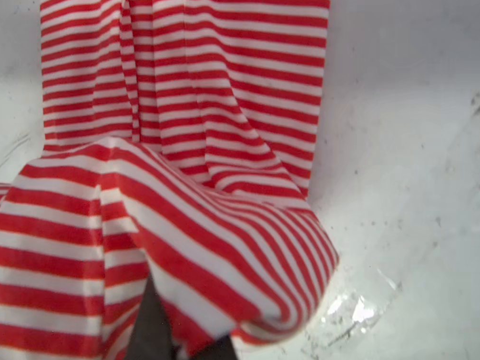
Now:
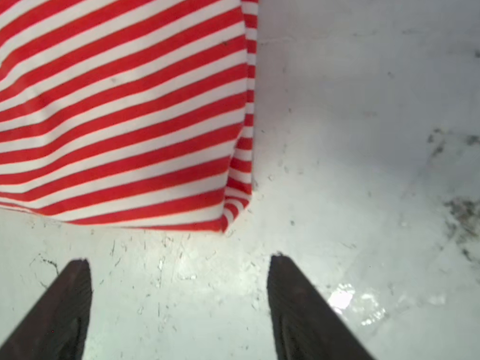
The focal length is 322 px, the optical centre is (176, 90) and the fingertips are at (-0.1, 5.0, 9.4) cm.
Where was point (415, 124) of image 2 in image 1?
[460, 89]
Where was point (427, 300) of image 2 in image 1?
[468, 229]
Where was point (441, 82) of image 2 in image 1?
out of view
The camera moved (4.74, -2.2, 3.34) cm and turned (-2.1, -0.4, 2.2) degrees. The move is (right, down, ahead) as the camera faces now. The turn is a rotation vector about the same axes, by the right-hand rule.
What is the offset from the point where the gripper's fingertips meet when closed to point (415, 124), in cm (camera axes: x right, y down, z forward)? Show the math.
In image 1: (460, 89)
Lens distortion: small
Corrected for the turn = (460, 89) rotated by (2.1, 0.4, -2.2) degrees = (464, 66)
Shift in y = 66 − 124 = -58 px
Pixels from centre = 66 − 90 = -24 px
Depth = (focal length × move down − pixels from centre × move ahead) / shift = (322 × (-2.2) − (-24) × 3.34) / (-58) = (-708.4 − (-80.16)) / (-58) = -628.24 / (-58) = 10.8 cm
Right of the camera = (x − centre x) × depth / focal length = (415 − 176) × 10.8 / 322 = 8.0 cm
Down from the camera = (y − centre y) × depth / focal length = (124 − 90) × 10.8 / 322 = 1.1 cm
Offset = (right, down, depth) − fingertips = (8.0, 1.1, 10.8) − (-0.1, 5.0, 9.4) = (8.1, -3.9, 1.4) cm
Is that point where the fingertips would close? no
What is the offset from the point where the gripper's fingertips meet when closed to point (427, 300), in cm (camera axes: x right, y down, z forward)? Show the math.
In image 1: (468, 229)
Lens distortion: small
Corrected for the turn = (468, 229) rotated by (2.1, 0.4, -2.2) degrees = (473, 205)
Shift in y = 205 − 300 = -95 px
Pixels from centre = 205 − 90 = 115 px
Depth = (focal length × move down − pixels from centre × move ahead) / shift = (322 × (-2.2) − 115 × 3.34) / (-95) = (-708.4 − 384.1) / (-95) = -1092.5 / (-95) = 11.5 cm
Right of the camera ≈ 9.0 cm
Down from the camera ≈ 7.0 cm
Offset = (right, down, depth) − fingertips = (9.0, 7.0, 11.5) − (-0.1, 5.0, 9.4) = (9.1, 2.0, 2.1) cm
Is that point where the fingertips would close? no
